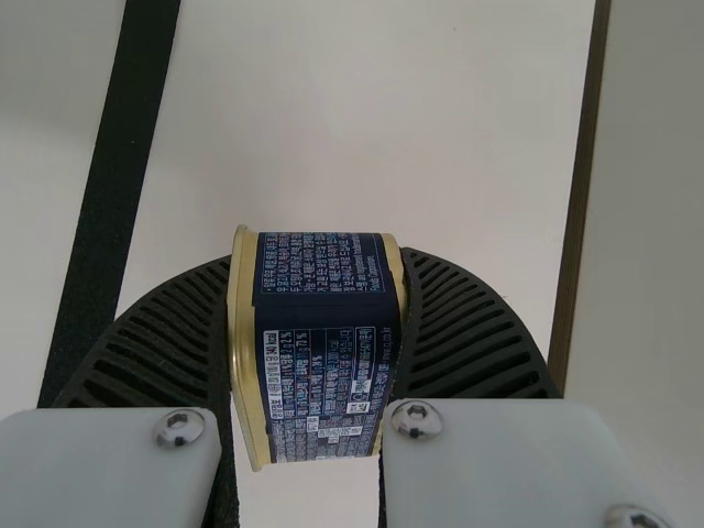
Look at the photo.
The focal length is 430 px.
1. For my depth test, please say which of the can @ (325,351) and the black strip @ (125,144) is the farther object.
The black strip.
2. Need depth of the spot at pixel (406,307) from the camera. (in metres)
0.106 metres.
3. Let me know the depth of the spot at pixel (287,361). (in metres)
0.102 metres.
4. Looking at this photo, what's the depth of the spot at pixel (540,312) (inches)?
12.6 inches.
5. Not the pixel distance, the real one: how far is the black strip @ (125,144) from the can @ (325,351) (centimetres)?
18.0 centimetres.
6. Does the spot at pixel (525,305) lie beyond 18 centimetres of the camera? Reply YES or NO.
YES.
